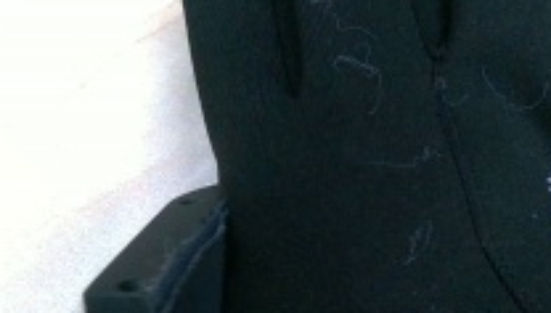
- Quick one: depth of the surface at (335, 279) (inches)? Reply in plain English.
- From the lens, the surface at (335, 279) is about 3.4 in away.
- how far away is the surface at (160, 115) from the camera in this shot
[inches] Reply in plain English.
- The distance from the camera to the surface at (160, 115) is 5.0 in.
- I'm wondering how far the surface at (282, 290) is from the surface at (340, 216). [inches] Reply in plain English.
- The Euclidean distance from the surface at (340, 216) to the surface at (282, 290) measures 0.6 in.
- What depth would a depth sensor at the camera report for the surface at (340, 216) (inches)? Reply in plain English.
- The surface at (340, 216) is at a depth of 3.4 in.
